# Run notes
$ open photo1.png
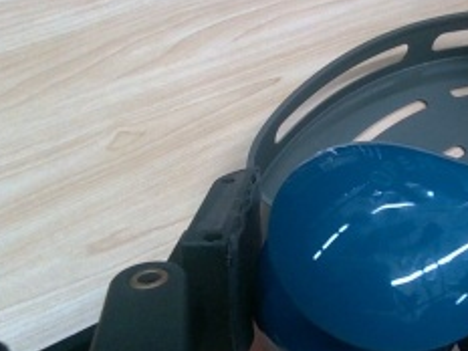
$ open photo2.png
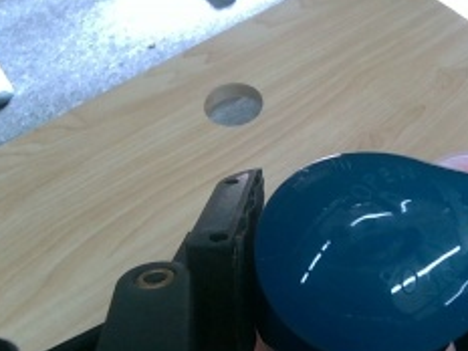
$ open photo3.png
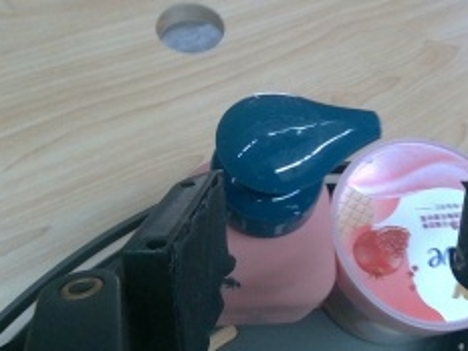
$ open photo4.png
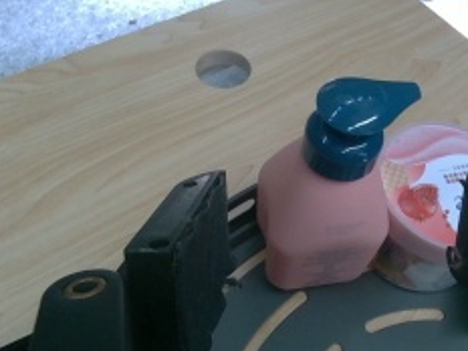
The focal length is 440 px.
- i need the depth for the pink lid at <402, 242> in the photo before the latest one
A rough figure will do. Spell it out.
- nineteen centimetres
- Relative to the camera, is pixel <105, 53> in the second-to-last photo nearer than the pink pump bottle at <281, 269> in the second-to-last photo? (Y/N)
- N
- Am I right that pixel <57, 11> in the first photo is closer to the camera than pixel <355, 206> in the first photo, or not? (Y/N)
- N
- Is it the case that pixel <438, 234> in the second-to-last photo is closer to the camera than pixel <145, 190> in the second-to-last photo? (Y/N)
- Y
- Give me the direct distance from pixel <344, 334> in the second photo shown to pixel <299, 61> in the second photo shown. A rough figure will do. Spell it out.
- thirty-six centimetres
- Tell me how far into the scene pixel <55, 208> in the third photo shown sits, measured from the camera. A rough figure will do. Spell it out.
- twenty-seven centimetres
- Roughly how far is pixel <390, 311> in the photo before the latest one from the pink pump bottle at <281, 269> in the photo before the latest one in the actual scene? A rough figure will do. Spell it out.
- six centimetres
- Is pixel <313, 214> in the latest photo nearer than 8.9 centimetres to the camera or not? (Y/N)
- N
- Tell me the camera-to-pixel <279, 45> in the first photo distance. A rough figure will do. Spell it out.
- thirty centimetres
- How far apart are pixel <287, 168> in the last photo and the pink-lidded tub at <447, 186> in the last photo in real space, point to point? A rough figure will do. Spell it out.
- ten centimetres
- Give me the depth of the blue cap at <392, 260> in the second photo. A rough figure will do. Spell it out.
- seven centimetres
